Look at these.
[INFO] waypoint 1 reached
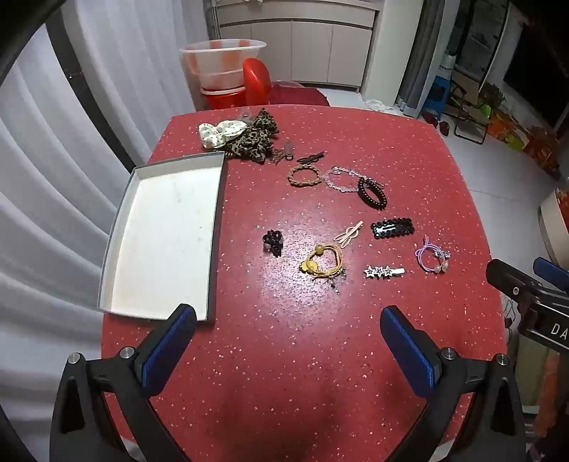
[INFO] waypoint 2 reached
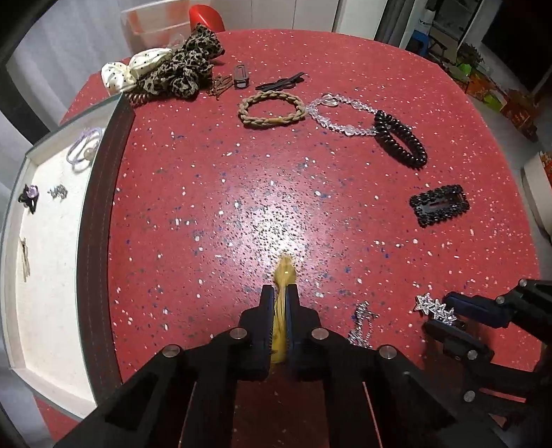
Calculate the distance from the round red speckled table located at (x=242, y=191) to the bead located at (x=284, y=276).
about 6.6 centimetres
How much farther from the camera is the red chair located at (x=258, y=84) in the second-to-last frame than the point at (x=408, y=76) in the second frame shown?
43.9 centimetres
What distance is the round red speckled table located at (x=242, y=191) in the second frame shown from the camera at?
about 15.1 centimetres
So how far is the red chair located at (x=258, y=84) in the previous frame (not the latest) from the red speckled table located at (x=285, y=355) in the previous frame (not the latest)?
about 87.1 centimetres
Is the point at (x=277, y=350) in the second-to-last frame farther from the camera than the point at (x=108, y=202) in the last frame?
yes
